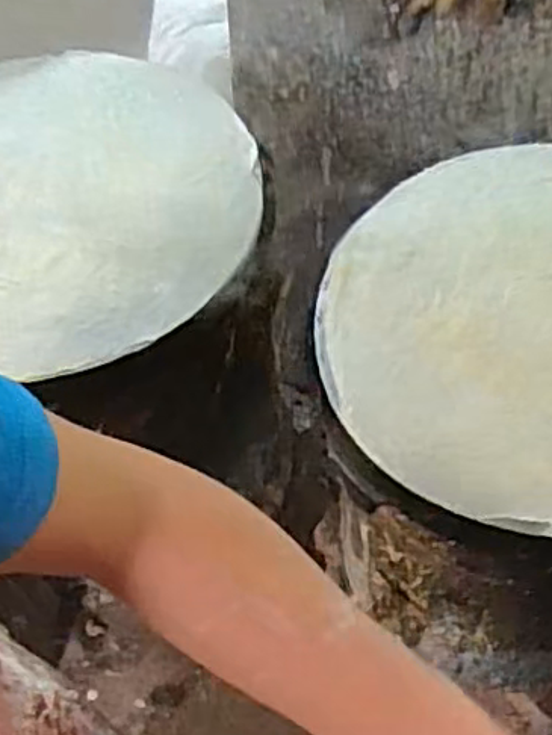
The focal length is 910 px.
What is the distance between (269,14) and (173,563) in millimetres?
961

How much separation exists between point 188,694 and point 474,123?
941 mm

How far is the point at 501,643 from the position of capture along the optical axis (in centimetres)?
83.7

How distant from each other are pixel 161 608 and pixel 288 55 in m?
0.966

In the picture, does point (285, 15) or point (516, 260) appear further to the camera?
point (285, 15)

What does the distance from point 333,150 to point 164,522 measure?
95.0cm

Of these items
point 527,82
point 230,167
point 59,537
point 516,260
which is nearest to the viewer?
point 59,537

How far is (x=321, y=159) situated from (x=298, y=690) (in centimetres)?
99.7

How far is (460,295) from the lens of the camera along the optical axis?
2.478ft

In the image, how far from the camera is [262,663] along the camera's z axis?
411 millimetres

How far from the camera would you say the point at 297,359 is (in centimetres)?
153.8

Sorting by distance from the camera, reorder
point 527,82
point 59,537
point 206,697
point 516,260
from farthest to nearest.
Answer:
1. point 206,697
2. point 527,82
3. point 516,260
4. point 59,537

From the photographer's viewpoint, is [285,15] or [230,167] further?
[285,15]

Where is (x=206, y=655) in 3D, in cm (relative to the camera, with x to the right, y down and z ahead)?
(-3.3, 13.7, 41.7)

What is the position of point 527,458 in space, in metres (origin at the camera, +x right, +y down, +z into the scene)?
(0.184, 0.068, 0.659)

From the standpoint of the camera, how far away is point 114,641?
1.468 meters

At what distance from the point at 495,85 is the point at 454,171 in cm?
29.1

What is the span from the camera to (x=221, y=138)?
2.887 feet

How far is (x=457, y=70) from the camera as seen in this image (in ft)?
3.593

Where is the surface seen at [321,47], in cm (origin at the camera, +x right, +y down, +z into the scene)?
(5.8, -38.4, 120.0)

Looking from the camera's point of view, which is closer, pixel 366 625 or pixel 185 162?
pixel 366 625

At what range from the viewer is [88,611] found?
1.511 meters

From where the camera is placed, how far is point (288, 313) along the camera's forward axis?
1.492 m
